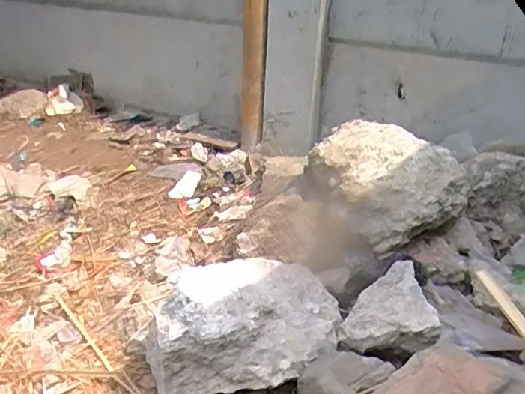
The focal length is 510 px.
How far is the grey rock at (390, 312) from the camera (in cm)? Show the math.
Endpoints: (340, 325), (441, 325)
Physical span ~ 19.3 cm
Apparent span = 441 - 340 = 101 px
Depth = focal length * physical span / apparent span = 510 * 19.3 / 101 = 97.5 cm
